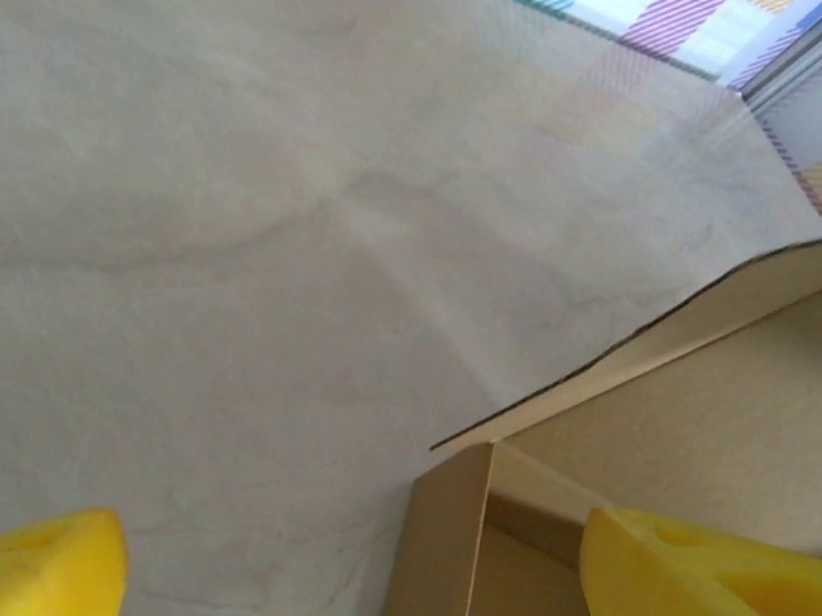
Q: Find the distance between the box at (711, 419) and the camera. Roughly is fine.
A: ~19 centimeters
Q: What is the lateral distance, with direction, from the gripper tips to the box? Roughly is fine.
A: 11 centimeters right
